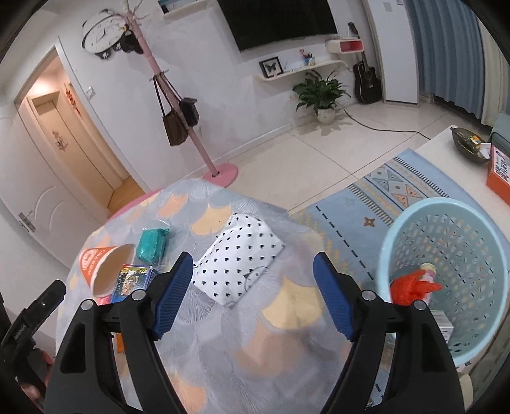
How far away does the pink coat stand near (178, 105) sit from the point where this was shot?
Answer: 116.0 centimeters
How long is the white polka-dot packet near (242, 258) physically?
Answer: 8.8 centimeters
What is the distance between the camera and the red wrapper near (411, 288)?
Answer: 25.6 centimeters
